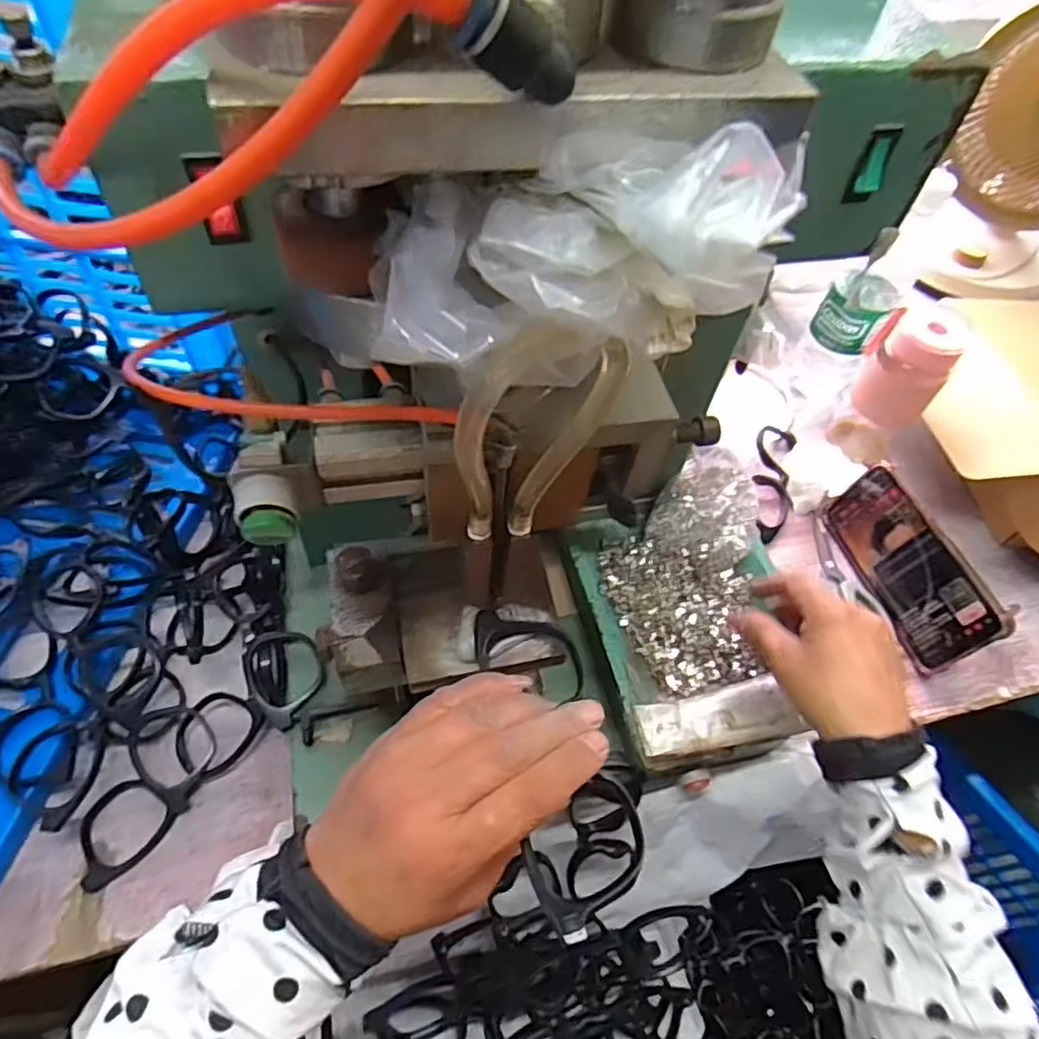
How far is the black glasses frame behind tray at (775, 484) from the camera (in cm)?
63.9
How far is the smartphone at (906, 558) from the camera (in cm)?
55.4
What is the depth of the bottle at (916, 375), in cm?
61.3
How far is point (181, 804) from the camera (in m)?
0.427
